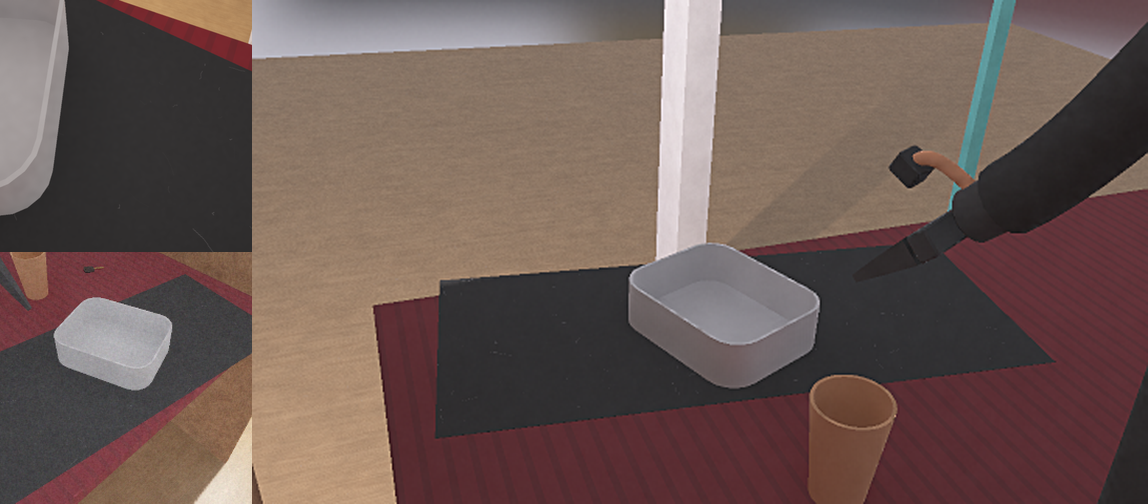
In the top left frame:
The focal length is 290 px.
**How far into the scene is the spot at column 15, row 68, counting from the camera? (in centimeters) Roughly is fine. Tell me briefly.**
The spot at column 15, row 68 sits about 24 centimeters away.

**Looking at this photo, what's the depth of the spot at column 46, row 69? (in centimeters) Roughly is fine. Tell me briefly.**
I'd estimate 25 centimeters.

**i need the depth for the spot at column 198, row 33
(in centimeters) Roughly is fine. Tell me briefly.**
Maybe 29 centimeters.

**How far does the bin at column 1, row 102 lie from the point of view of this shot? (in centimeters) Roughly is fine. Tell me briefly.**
The depth is 23 centimeters.

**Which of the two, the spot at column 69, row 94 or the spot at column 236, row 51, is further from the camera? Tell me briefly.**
Looks like the spot at column 236, row 51.

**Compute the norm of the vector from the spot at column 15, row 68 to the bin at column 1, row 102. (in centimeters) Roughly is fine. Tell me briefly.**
It comes to 3 centimeters.

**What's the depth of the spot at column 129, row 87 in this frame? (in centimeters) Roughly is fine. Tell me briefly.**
About 25 centimeters from the camera.

